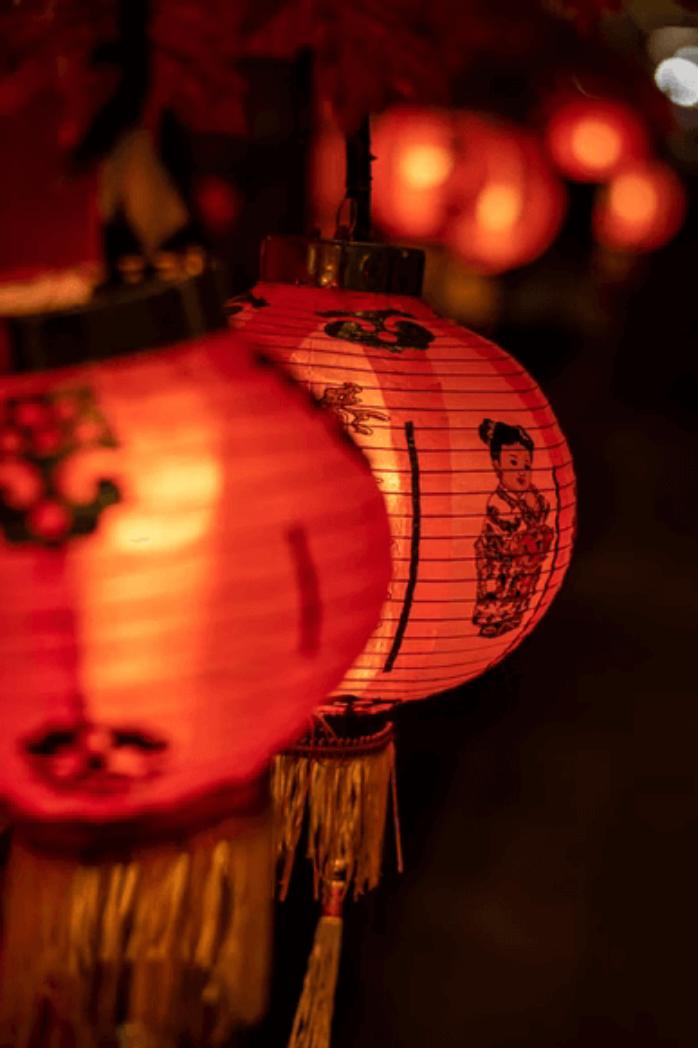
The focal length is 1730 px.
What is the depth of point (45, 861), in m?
0.868
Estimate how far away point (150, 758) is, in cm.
79.9
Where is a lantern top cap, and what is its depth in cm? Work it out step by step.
Position in the image: (343, 266)
Edge pixels: (262, 257), (422, 273)
Span in pixels = sqrt((422 - 262)^2 + (273 - 257)^2) = 161 px
Real span ≈ 9.6 cm
Distance = focal length * real span / span in pixels = 1730 * 9.6 / 161 = 103.2 cm
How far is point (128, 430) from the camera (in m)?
0.759
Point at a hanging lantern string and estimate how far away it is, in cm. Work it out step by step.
Position in the image: (358, 186)
Edge pixels: (354, 239), (365, 118)
Span in pixels = sqrt((365 - 354)^2 + (239 - 118)^2) = 121 px
Real span ≈ 7.7 cm
Distance = focal length * real span / span in pixels = 1730 * 7.7 / 121 = 110.1 cm
